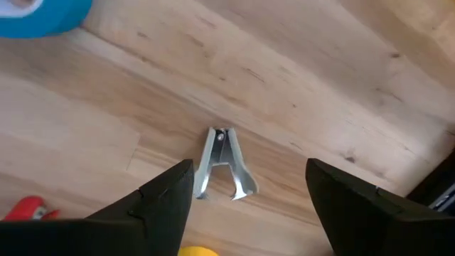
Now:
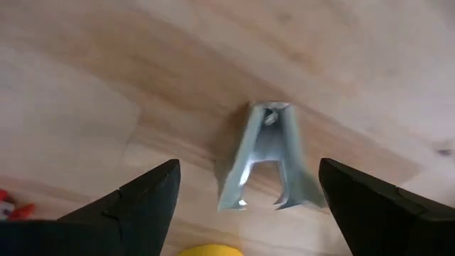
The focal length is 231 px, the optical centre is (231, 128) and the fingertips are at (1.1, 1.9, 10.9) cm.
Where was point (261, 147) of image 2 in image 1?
[215, 155]
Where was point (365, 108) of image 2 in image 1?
[284, 129]
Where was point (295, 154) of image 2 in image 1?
[238, 160]
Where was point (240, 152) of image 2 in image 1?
[202, 159]
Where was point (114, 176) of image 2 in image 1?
[119, 184]
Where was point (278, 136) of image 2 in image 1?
[226, 148]
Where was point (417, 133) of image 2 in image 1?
[326, 145]
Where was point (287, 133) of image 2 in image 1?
[232, 146]
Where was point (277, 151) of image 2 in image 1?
[226, 157]
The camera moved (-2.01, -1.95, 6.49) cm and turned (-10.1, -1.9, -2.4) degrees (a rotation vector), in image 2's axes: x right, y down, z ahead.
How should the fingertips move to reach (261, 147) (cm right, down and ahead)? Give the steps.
Match in image 1: (215, 155)
Lens distortion: small
With the camera's turn undone = (215, 155) rotated by (10.1, 1.9, 2.4) degrees = (223, 114)
Shift in x = 223 - 261 = -38 px
Pixels from centre = 223 - 231 = -8 px
Depth = (focal length × move right - pixels from centre × move ahead) / shift = (231 × (-2.01) - (-8) × 6.49) / (-38) = (-464.31 - (-51.92)) / (-38) = -412.39 / (-38) = 10.9 cm
Right of the camera = (x - centre x) × depth / focal length = (261 - 231) × 10.9 / 231 = 1.4 cm
Down from the camera = (y - centre y) × depth / focal length = (147 - 128) × 10.9 / 231 = 0.9 cm
Offset = (right, down, depth) - fingertips = (1.4, 0.9, 10.9) - (1.1, 1.9, 10.9) = (0.3, -1.0, 0.0) cm
Between the fingers? yes
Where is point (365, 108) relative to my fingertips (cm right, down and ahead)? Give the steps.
Match in image 1: (284, 129)
Lens distortion: small
With the camera's turn undone = (284, 129) rotated by (10.1, 1.9, 2.4) degrees = (294, 90)
Shift in x = 294 - 365 = -71 px
Pixels from centre = 294 - 231 = 63 px
Depth = (focal length × move right - pixels from centre × move ahead) / shift = (231 × (-2.01) - 63 × 6.49) / (-71) = (-464.31 - 408.87) / (-71) = -873.18 / (-71) = 12.3 cm
Right of the camera = (x - centre x) × depth / focal length = (365 - 231) × 12.3 / 231 = 7.1 cm
Down from the camera = (y - centre y) × depth / focal length = (108 - 128) × 12.3 / 231 = -1.1 cm
Offset = (right, down, depth) - fingertips = (7.1, -1.1, 12.3) - (1.1, 1.9, 10.9) = (6.0, -3.0, 1.4) cm
Between the fingers? no
